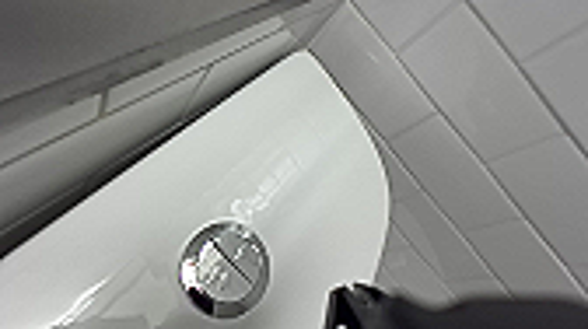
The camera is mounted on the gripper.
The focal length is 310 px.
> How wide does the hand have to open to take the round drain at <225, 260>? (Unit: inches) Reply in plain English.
2.3 inches
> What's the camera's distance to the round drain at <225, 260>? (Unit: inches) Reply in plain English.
That's 8.1 inches.
